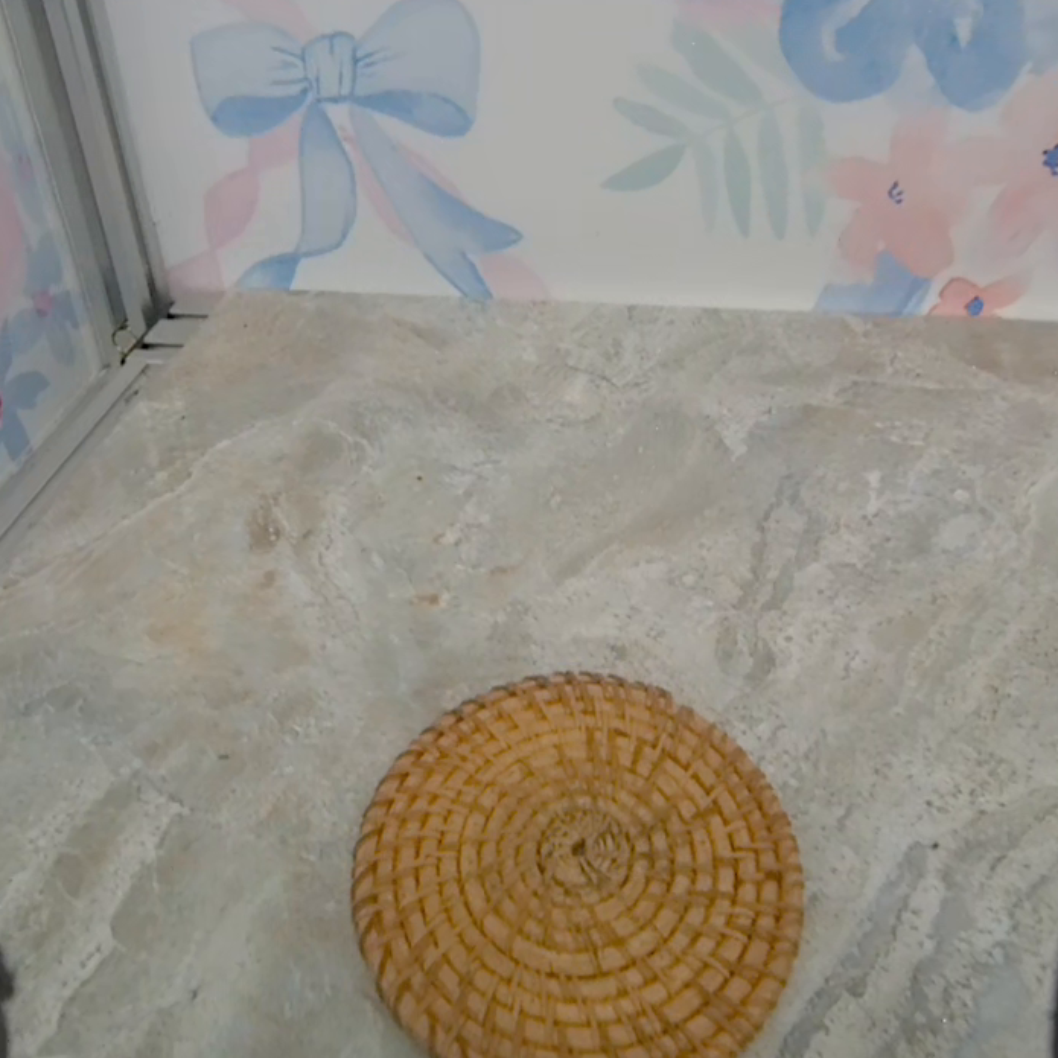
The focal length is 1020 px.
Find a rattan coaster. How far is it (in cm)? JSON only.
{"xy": [579, 892], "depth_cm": 23.6}
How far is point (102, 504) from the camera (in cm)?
36.9
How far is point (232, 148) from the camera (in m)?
0.503
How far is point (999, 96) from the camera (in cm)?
43.4
